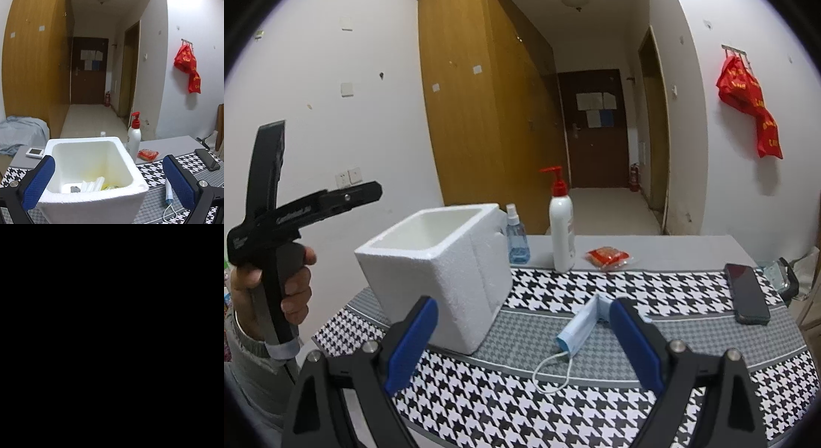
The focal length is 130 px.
the camera and the white foam box at (90, 213) less than 37 cm apart? Reply YES or NO. YES
the camera and the houndstooth cloth at (151, 173) less than 24 cm apart? Reply YES or NO. NO
the camera and the point at (116, 48) less than 400 cm apart? Reply YES or NO. YES
the camera and the point at (125, 114) less than 600 cm apart? Reply YES or NO. YES
the camera and the point at (20, 121) less than 200 cm apart? Reply YES or NO. YES
